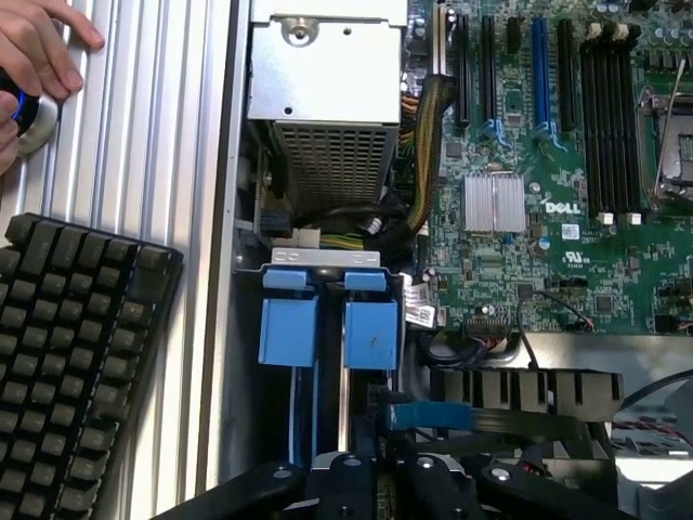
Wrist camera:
Not the pixel distance, the real one: how far is point (352, 254) from the green motherboard seen at (562, 163)? 0.230 m
Tell me the distance between the camera and the slatted table seen at (142, 130). It's about 0.348 m away.
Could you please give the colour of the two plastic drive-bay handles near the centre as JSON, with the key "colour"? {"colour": "blue"}
Compute the depth of the green motherboard seen at (562, 163) in camera coordinates. It's 0.320 m away.
How do point (271, 322) and the black keyboard seen at (77, 356) compare, which is closer to the camera? That would be point (271, 322).
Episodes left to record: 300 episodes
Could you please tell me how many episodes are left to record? There are 300 episodes left to record.
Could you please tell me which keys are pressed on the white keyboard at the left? The keyboard is actually black.
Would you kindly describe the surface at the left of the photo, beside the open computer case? It is a light, silvery surface with long ridges or slats.
